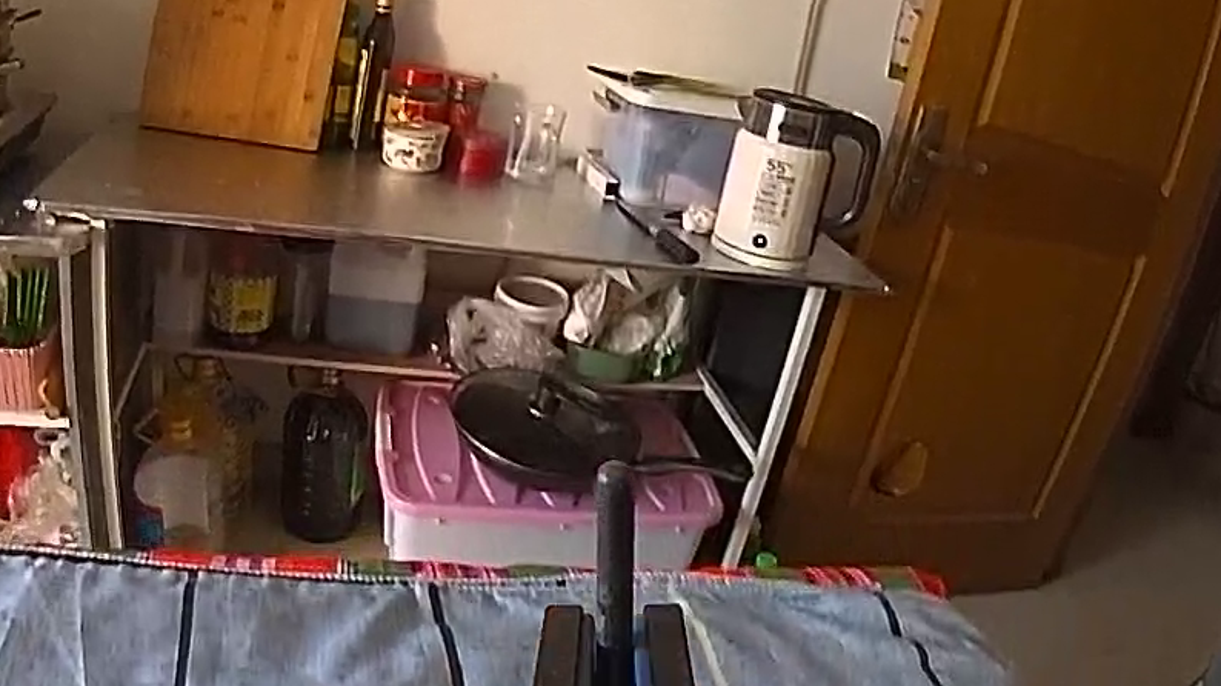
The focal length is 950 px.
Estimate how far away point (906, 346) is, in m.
1.61
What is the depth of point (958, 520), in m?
1.87
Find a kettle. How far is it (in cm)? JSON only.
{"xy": [780, 174], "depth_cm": 128.4}
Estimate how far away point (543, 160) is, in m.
1.57
